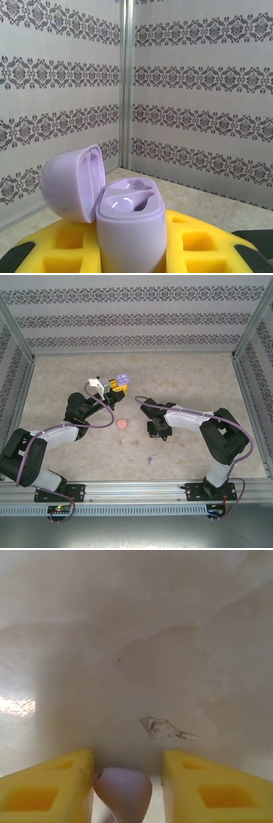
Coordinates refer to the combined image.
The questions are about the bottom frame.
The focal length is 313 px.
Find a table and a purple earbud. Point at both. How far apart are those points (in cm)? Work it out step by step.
Table: at (190, 571), depth ≈ 7.4 cm
Purple earbud: at (123, 794), depth ≈ 8.4 cm
Gap across the image ≈ 6.0 cm
Depth gap = 8.4 − 7.4 = 1.0 cm
Total distance = √(gap across the image² + depth gap²) = √(6.0² + 1.0²) = 6.1 cm
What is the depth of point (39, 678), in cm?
8.4
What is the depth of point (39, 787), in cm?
7.1
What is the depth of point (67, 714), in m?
0.087
